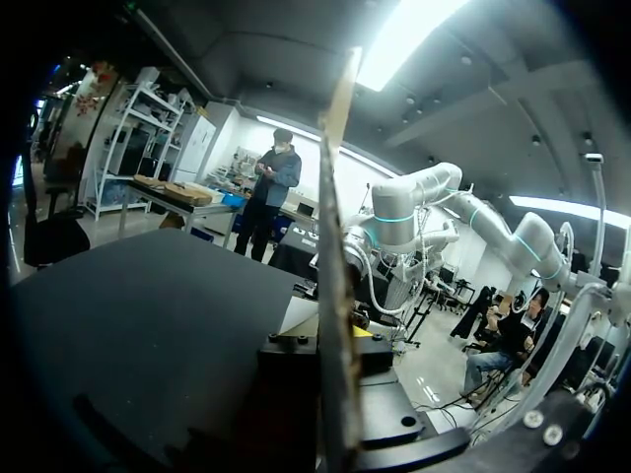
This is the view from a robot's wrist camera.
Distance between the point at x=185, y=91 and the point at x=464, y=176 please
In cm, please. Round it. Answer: Looks like 604 centimeters.
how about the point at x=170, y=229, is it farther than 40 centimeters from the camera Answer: Yes
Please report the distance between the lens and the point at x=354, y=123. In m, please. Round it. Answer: I'd say 3.98 meters.
